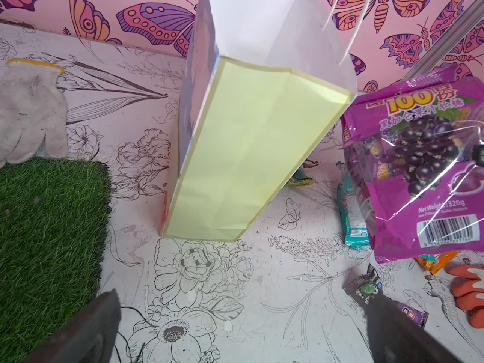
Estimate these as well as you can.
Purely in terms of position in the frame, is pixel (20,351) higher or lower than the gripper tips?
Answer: In the frame, pixel (20,351) appears lower than the gripper tips.
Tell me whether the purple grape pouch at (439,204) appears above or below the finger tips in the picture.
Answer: The purple grape pouch at (439,204) appears above the finger tips in the picture.
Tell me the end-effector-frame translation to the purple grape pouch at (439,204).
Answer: Shift 18.9 cm right, 5.0 cm down and 13.2 cm forward.
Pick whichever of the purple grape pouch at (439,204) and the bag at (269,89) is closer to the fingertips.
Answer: I'd say the bag.
